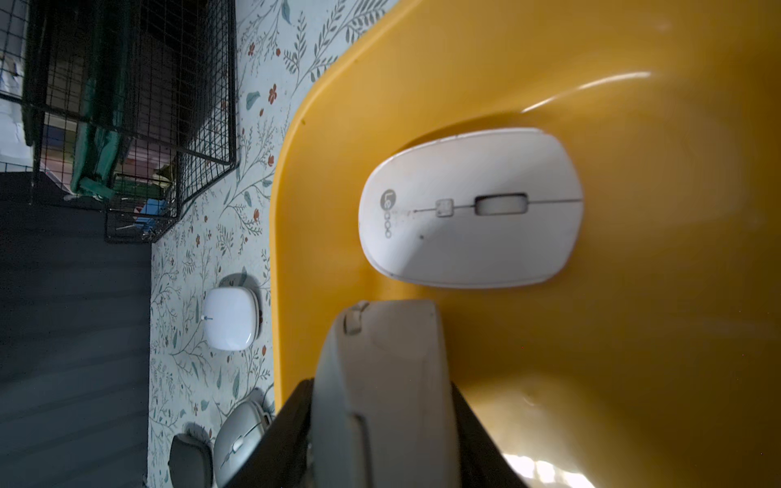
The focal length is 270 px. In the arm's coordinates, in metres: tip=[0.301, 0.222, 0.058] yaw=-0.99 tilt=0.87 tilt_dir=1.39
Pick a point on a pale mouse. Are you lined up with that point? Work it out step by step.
Pale mouse: pixel (388, 372)
Going straight down, the gripper lands at: (444, 359)
Offset right in the image: about 0.018 m (as if seen from straight overhead; perspective puts the point's pixel left of the landing spot)
Offset up in the image: about 0.017 m (as if seen from straight overhead; perspective puts the point's pixel below the landing spot)
Image right, in the arm's axes = (cos(yaw), sin(yaw)) = (cos(-0.99), sin(-0.99)) = (0.549, -0.836)
Image up, in the arm's axes = (-sin(yaw), cos(yaw)) = (0.836, 0.549)
Move = offset right * image right + offset up * image up = 0.018 * (0.549, -0.836) + 0.017 * (0.836, 0.549) = (0.024, -0.006) m
New position = tip + move = (0.301, 0.222) + (0.024, -0.006) = (0.325, 0.216) m
Length of the move = sqrt(0.024^2 + (-0.006)^2) = 0.025 m
Lined up (within 0.02 m)? 0.025 >= 0.02, so no
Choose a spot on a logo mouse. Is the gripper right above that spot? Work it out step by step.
Logo mouse: pixel (469, 211)
Going straight down, the gripper lands at: (444, 359)
Offset right in the image: about 0.024 m
Offset up in the image: about 0.061 m
Image right, in the arm's axes = (cos(yaw), sin(yaw)) = (cos(-0.99), sin(-0.99)) = (0.549, -0.836)
Image up, in the arm's axes = (-sin(yaw), cos(yaw)) = (0.836, 0.549)
Move = offset right * image right + offset up * image up = 0.024 * (0.549, -0.836) + 0.061 * (0.836, 0.549) = (0.064, 0.013) m
New position = tip + move = (0.301, 0.222) + (0.064, 0.013) = (0.365, 0.235) m
Length of the move = sqrt(0.064^2 + 0.013^2) = 0.065 m
Lined up (within 0.02 m)? 0.065 >= 0.02, so no
